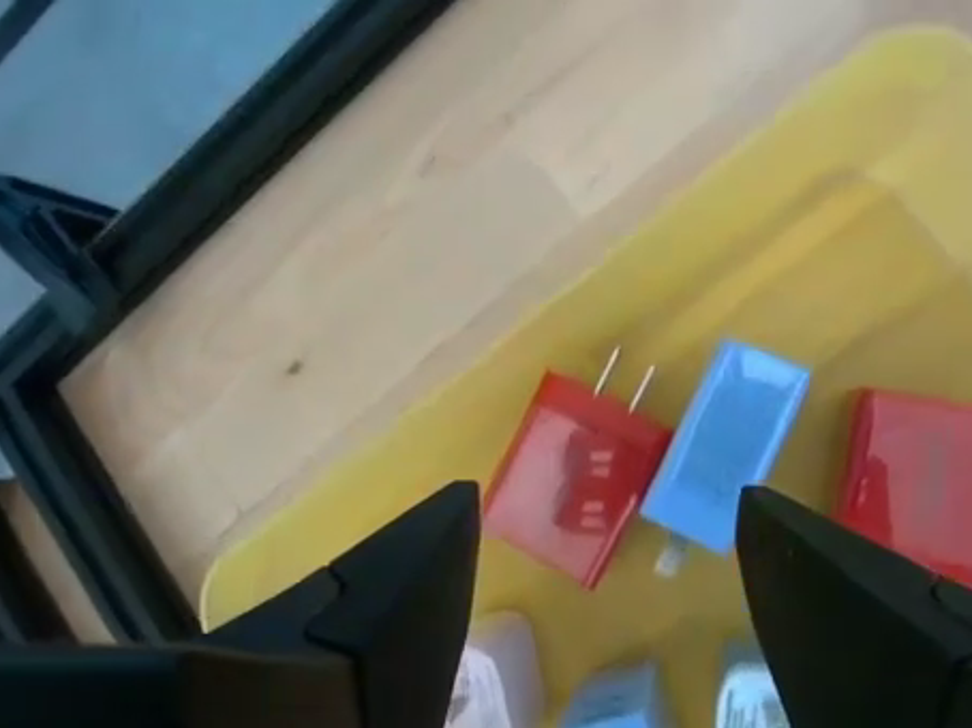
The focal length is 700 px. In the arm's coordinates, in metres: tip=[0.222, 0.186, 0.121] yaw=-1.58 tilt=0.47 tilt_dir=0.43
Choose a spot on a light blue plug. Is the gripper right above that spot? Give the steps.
Light blue plug: pixel (752, 392)
Where the gripper would land: (644, 483)
Gap right in the image ≈ 0.029 m
Gap up in the image ≈ 0.025 m
Image right, in the arm's axes = (cos(yaw), sin(yaw)) = (cos(-1.58), sin(-1.58)) = (-0.009, -1.000)
Image up, in the arm's axes = (-sin(yaw), cos(yaw)) = (1.000, -0.009)
Move = gap right · image right + gap up · image up = 0.029 · (-0.009, -1.000) + 0.025 · (1.000, -0.009) = (0.025, -0.029) m
Target = tip + move = (0.222, 0.186) + (0.025, -0.029) = (0.247, 0.157) m
Distance to move = √(0.025² + (-0.029)²) = 0.038 m
Lined up (within 0.02 m)? 0.038 ≥ 0.02, so no
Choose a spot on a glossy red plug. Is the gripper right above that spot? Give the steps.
Glossy red plug: pixel (585, 452)
Where the gripper would land: (644, 483)
Gap right in the image ≈ -0.019 m
Gap up in the image ≈ 0.009 m
Image right, in the arm's axes = (cos(yaw), sin(yaw)) = (cos(-1.58), sin(-1.58)) = (-0.009, -1.000)
Image up, in the arm's axes = (-sin(yaw), cos(yaw)) = (1.000, -0.009)
Move = gap right · image right + gap up · image up = -0.019 · (-0.009, -1.000) + 0.009 · (1.000, -0.009) = (0.009, 0.019) m
Target = tip + move = (0.222, 0.186) + (0.009, 0.019) = (0.231, 0.205) m
Distance to move = √(0.009² + 0.019²) = 0.021 m
Lined up (within 0.02 m)? 0.021 ≥ 0.02, so no
